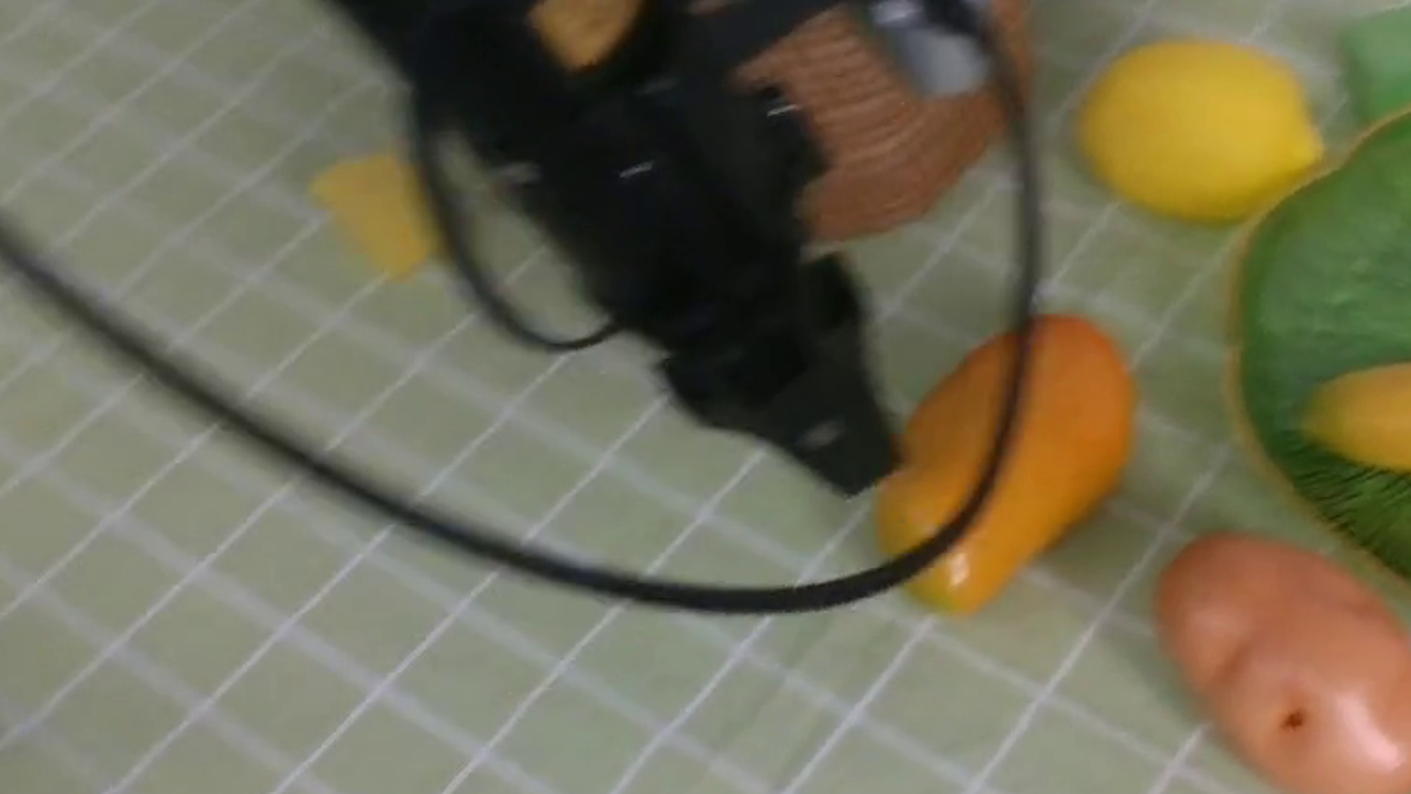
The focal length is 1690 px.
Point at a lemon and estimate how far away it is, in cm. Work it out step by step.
Pixel: (1195, 126)
Opposite edges: (1077, 130), (1316, 130)
Apparent size = 1316 - 1077 = 239 px
Actual size ≈ 8.8 cm
Distance from the camera = focal length · actual size / apparent size = 1690 · 8.8 / 239 = 62.2 cm
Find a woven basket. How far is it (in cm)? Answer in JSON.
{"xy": [903, 141], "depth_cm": 63.3}
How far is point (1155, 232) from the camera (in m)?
0.656
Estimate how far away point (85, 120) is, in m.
0.782
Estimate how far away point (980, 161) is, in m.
0.678
